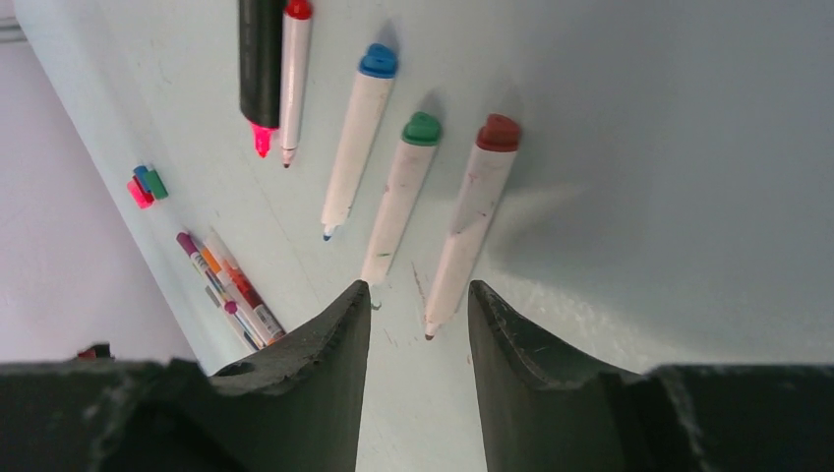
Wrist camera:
Am I right that the green cap at (421, 132) is wider than 0.03 metres? Answer: No.
What's the depth to the green cap at (421, 132)? Answer: Around 0.142 metres.
